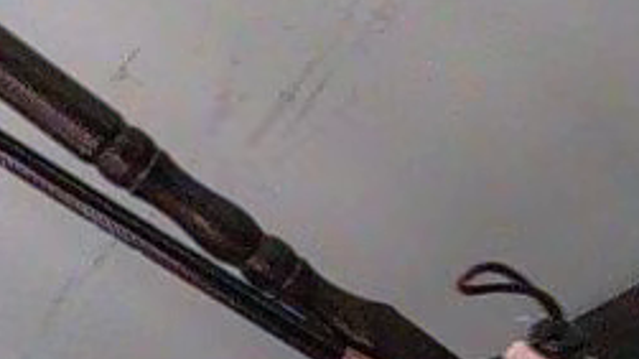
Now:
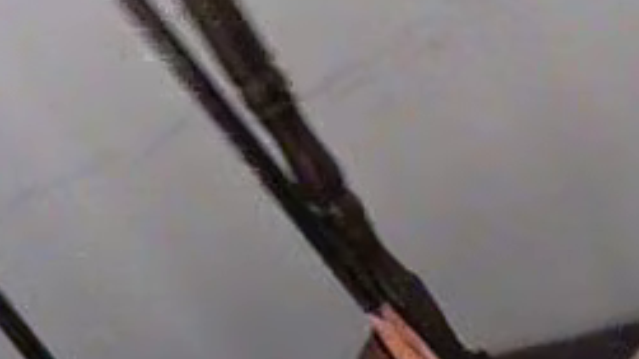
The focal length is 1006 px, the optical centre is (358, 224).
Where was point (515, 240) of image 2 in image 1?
[548, 194]
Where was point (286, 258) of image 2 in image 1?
hidden
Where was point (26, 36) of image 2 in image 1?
out of view
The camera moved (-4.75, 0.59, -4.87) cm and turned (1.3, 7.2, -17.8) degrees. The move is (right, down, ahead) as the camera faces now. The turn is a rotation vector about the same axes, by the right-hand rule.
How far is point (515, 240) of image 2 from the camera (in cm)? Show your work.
In image 1: (548, 194)
Lens distortion: small
Without the rotation = (548, 194) rotated by (-1.3, -7.2, 17.8) degrees = (418, 256)
Shift in x = 418 − 515 = -97 px
Pixels from centre = 418 − 358 = 60 px
Depth = (focal length × move right − pixels from centre × move ahead) ÷ shift = (1006 × (-4.75) − 60 × (-4.87)) ÷ (-97) = (-4778.5 − (-292.2)) ÷ (-97) = -4486.3 ÷ (-97) = 46.3 cm
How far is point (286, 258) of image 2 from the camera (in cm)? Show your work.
In image 1: hidden, so can't triangulate
Depth by eye ≈ 52.4 cm
